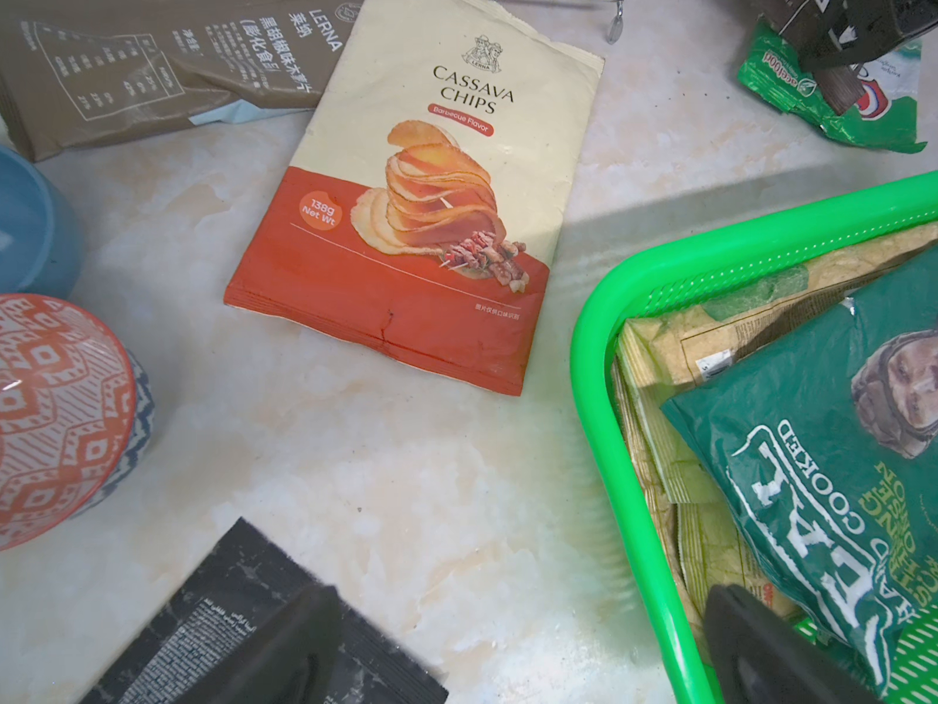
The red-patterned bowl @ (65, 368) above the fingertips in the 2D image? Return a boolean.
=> True.
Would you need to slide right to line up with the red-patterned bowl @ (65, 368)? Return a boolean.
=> false
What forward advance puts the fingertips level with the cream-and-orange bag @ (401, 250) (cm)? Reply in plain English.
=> Roughly 21.1 centimeters ahead of the tips.
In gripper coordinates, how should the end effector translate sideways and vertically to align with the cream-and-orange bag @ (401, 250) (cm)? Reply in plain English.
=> Move 7.3 centimeters left and 3.6 centimeters up.
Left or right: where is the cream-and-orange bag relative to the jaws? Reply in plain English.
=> Left!
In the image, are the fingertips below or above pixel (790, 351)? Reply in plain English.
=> The fingertips appear below pixel (790, 351) in the image.
